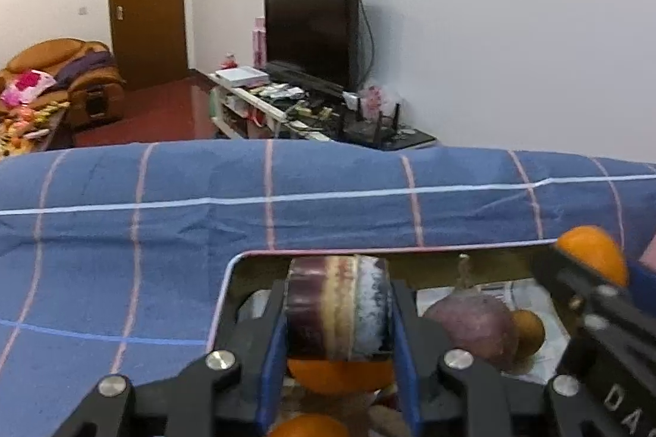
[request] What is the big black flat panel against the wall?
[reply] It is a television.
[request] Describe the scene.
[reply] A gripper holds a dark, banded object above an open container with orange and purple round items inside. The container sits on a blue checked cloth. Behind it is a room with a brown sofa, a door, and a television on a cluttered stand.
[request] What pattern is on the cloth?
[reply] The cloth has a checked pattern of widely spaced, crossing thin lines.
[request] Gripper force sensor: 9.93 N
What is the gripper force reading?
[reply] The gripper force sensor reads 9.93 N.
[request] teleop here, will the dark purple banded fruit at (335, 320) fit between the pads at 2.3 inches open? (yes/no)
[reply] Yes
